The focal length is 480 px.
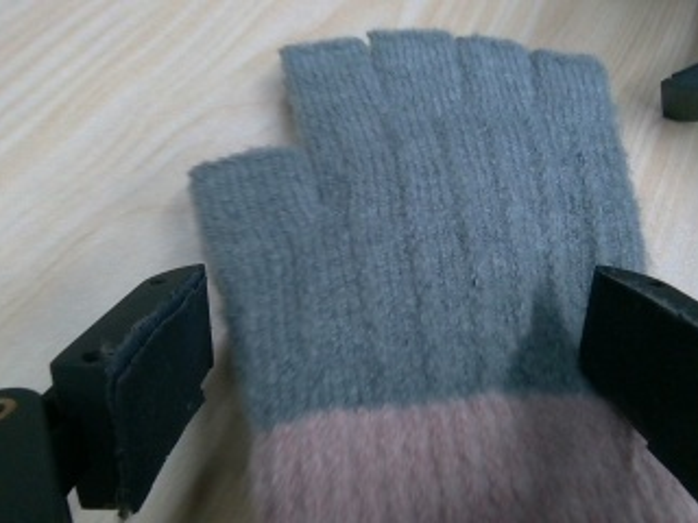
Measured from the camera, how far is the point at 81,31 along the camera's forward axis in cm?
14.1

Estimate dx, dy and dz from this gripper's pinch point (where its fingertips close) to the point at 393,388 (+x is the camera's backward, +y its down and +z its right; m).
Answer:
(0.021, 0.017, -0.003)

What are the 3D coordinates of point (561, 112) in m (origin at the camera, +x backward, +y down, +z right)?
(-0.135, -0.043, 0.061)

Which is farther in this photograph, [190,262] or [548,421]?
[190,262]

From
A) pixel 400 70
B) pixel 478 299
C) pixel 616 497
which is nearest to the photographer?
pixel 616 497

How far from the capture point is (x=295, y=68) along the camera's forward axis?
132 mm

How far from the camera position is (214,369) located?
11.1cm

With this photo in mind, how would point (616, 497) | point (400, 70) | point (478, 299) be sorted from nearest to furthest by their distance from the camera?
point (616, 497) → point (478, 299) → point (400, 70)

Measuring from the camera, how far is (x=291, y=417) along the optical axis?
0.290 ft

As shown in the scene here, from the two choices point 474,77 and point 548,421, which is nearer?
point 548,421

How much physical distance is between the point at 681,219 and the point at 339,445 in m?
0.13

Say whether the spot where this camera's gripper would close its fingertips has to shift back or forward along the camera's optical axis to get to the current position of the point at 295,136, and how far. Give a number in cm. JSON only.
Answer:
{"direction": "forward", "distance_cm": 2.5}

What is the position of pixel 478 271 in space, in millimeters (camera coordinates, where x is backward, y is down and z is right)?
(-116, 2, 32)

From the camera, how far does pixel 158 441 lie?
7.3 centimetres

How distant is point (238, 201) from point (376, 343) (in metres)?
0.05

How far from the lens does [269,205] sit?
11.9 cm

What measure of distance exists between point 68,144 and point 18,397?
8.9 centimetres

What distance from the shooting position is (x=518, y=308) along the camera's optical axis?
0.10 metres

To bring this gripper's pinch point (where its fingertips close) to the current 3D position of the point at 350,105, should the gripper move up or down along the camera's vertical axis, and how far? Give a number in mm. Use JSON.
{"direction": "up", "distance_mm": 50}

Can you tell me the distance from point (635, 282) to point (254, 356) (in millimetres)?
73

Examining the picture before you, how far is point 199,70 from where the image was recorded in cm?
14.2

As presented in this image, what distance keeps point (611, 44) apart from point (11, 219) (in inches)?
7.86

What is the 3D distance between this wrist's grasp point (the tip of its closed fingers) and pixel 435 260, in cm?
1.3

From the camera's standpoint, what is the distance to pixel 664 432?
0.252ft

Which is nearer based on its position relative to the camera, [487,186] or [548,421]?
[548,421]

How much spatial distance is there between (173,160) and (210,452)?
76mm

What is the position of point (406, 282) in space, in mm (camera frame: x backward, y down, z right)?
(-114, 5, 14)
